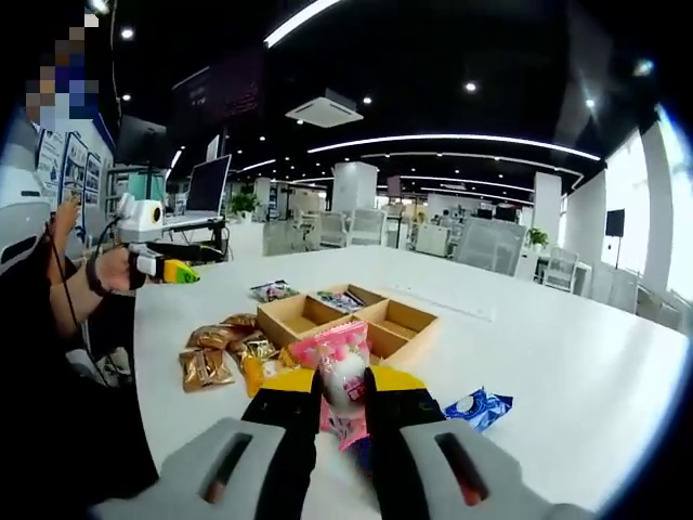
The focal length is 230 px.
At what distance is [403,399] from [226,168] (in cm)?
89.1

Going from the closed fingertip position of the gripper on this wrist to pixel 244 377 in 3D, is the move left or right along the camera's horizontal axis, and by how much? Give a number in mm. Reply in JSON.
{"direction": "left", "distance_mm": 130}

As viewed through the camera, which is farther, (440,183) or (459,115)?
(440,183)

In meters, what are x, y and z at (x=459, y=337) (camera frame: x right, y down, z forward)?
(0.207, 0.131, 0.354)

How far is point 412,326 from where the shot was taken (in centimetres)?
36.4

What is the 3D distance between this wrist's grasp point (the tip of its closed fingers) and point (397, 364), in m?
0.14

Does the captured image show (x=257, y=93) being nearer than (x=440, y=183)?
Yes

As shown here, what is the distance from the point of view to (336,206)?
5.28 metres

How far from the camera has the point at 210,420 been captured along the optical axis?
0.504 ft

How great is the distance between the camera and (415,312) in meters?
0.36

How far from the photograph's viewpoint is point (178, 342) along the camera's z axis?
259mm

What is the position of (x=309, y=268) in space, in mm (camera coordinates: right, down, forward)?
(-110, 13, 722)

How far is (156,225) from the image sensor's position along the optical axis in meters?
0.27

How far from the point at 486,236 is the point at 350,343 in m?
1.38

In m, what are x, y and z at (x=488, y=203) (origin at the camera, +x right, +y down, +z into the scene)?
(3.784, -1.589, 4.916)

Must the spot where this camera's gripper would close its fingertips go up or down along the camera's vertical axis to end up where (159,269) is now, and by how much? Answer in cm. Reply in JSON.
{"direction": "up", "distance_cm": 4.9}

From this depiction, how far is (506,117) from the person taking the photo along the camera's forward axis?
2.29 meters

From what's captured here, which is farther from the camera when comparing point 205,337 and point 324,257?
point 324,257

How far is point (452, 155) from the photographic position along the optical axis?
4.57 m

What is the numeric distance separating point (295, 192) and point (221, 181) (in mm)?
5067

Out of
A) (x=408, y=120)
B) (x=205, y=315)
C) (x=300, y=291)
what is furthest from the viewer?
(x=408, y=120)

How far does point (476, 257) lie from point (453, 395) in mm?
1196

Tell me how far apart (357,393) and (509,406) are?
19.1 cm

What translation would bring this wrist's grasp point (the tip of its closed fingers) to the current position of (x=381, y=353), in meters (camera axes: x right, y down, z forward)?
(0.040, 0.067, 0.163)

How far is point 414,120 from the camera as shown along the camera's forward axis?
3.40 m

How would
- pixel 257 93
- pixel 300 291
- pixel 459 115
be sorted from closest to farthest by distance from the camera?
pixel 300 291
pixel 257 93
pixel 459 115

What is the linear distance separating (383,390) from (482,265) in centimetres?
132.9
